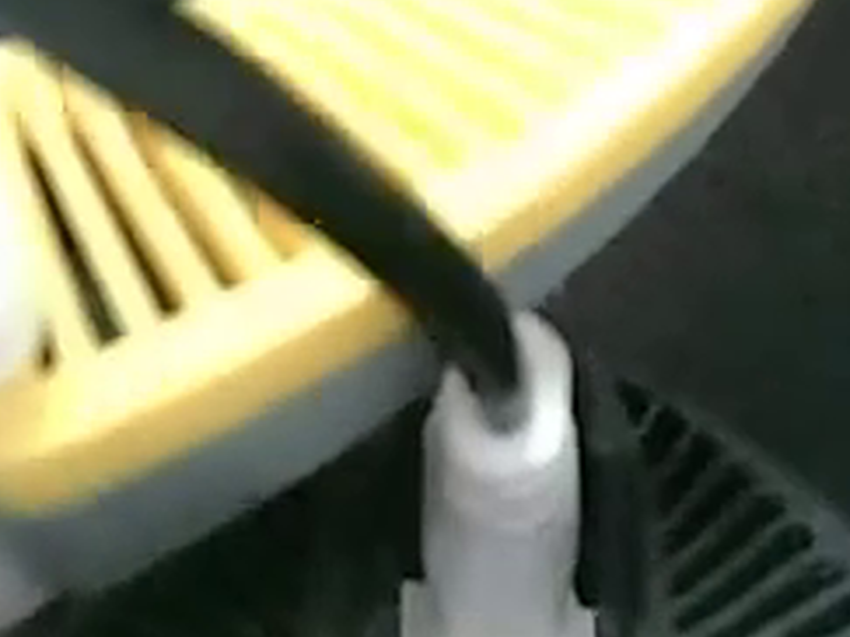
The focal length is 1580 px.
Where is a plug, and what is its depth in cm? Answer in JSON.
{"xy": [494, 593], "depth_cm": 11.6}
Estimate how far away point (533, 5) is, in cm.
9.1
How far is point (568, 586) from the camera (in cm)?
12.0
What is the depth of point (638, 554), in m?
0.11
